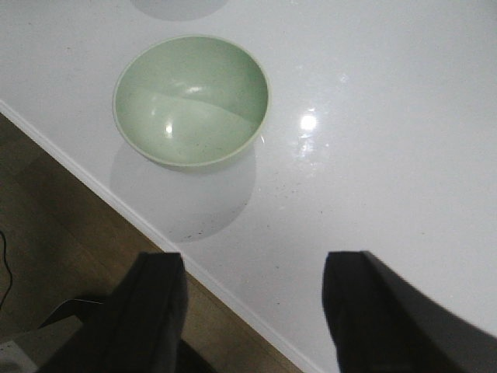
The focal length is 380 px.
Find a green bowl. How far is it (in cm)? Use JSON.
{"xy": [190, 97], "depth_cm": 39.8}
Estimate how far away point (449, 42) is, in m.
0.428
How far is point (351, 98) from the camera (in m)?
0.398
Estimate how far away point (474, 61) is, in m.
0.417
